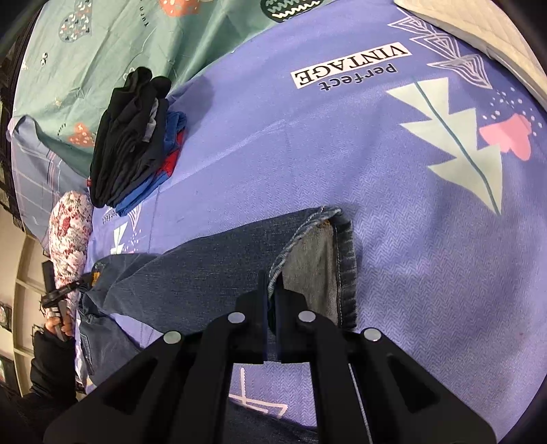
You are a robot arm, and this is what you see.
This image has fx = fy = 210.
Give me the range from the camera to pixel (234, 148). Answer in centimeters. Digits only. 25.4
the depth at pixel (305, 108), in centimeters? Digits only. 21.5
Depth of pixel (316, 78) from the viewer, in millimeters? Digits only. 220
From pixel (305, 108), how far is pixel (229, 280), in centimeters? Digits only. 20.0
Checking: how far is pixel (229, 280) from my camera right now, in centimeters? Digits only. 17.2
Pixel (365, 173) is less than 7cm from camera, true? no
